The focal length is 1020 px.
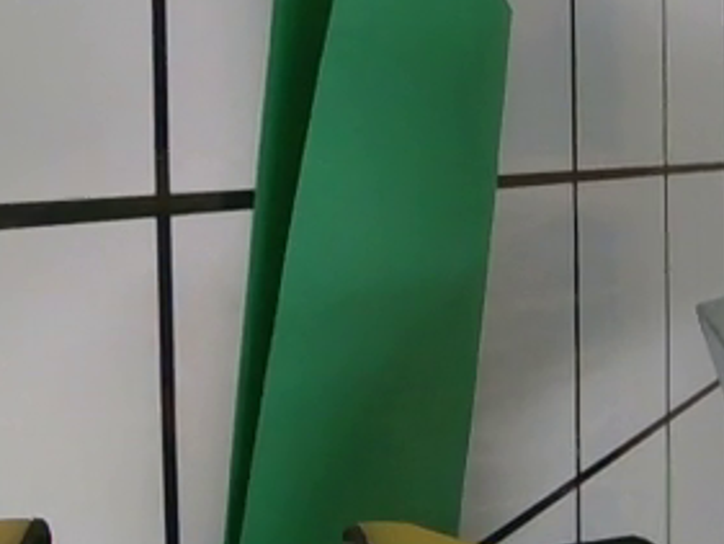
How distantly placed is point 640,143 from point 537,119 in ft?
0.328

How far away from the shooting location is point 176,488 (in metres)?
0.184

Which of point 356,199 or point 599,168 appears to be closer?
point 356,199

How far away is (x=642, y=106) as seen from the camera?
40.8 centimetres

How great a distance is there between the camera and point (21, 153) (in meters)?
0.149

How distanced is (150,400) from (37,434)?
0.086 feet

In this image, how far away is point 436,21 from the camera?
0.815ft

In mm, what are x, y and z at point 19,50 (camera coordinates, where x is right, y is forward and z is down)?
(-52, 148, -34)

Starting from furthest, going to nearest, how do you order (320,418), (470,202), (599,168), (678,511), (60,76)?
(678,511) > (599,168) > (470,202) > (320,418) > (60,76)

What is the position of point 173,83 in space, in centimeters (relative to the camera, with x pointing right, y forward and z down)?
(-3.3, 17.8, -3.4)

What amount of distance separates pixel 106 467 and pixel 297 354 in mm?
55

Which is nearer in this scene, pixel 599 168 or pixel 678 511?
pixel 599 168

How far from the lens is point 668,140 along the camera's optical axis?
43.8cm

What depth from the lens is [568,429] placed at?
1.150 feet

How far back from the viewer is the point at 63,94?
15.6 centimetres

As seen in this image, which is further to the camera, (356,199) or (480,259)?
(480,259)

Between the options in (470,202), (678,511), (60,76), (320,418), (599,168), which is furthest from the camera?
(678,511)

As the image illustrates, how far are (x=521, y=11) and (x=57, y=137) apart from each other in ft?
0.617

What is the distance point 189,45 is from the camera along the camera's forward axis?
18.2cm

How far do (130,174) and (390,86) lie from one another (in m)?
0.082

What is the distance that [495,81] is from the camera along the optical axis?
277 millimetres

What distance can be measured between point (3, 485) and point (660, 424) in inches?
13.17

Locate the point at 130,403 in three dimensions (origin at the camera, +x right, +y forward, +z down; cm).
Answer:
(-4.0, 17.3, 2.3)
